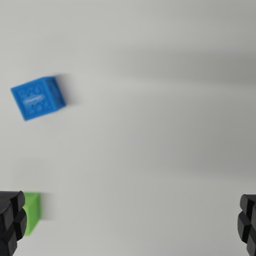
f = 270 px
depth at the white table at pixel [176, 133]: 467 millimeters
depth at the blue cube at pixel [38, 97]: 417 millimeters
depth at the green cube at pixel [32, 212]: 478 millimeters
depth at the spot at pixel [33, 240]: 526 millimeters
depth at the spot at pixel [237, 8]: 421 millimeters
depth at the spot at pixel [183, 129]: 465 millimeters
